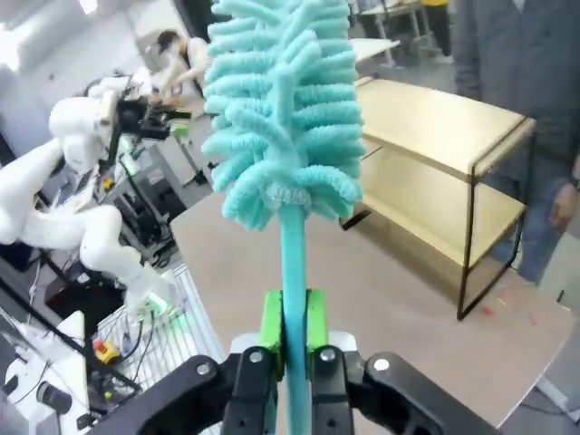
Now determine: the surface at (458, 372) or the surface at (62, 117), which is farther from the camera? The surface at (62, 117).
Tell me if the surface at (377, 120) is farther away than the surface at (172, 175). No.
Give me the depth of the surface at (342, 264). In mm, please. Approximately 779 millimeters.
